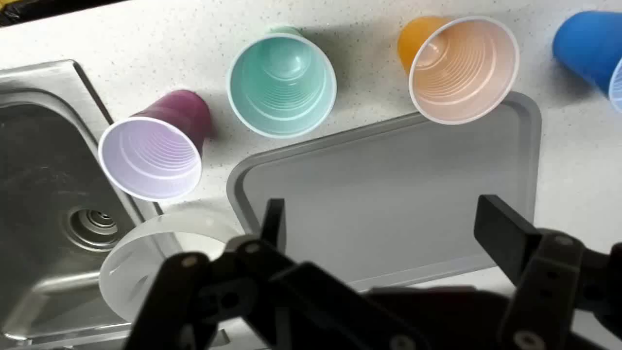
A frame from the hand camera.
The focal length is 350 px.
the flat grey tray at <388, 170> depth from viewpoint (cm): 48.7
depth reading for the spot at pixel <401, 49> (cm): 37.5
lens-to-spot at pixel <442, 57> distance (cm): 40.6
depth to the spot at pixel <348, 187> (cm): 49.8
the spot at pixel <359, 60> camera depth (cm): 40.8
